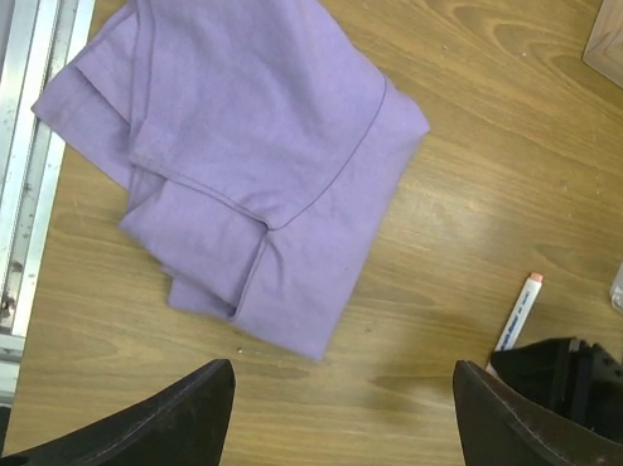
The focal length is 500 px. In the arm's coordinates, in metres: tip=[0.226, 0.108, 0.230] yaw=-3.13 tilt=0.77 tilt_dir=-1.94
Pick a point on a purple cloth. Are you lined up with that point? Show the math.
Purple cloth: at (260, 144)
Going straight down, the gripper lands at: (258, 292)
Gap right in the picture ≈ 0.005 m
Gap up in the picture ≈ 0.091 m
Picture right, in the arm's axes = (cos(yaw), sin(yaw)) = (cos(-3.13), sin(-3.13)) = (-1.000, -0.012)
Picture up, in the arm's axes = (-sin(yaw), cos(yaw)) = (0.012, -1.000)
Move = gap right * picture right + gap up * picture up = 0.005 * (-1.000, -0.012) + 0.091 * (0.012, -1.000) = (-0.004, -0.091) m
Goal = tip + move = (0.226, 0.108) + (-0.004, -0.091) = (0.222, 0.017) m
Distance to move = sqrt((-0.004)^2 + (-0.091)^2) = 0.091 m
Lined up (within 0.02 m)? 0.091 >= 0.02, so no
